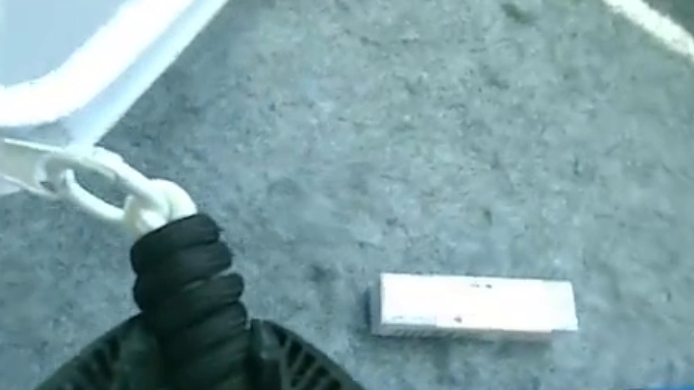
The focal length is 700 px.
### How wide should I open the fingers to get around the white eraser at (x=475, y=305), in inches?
0.7 in

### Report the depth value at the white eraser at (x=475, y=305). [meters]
0.211 m

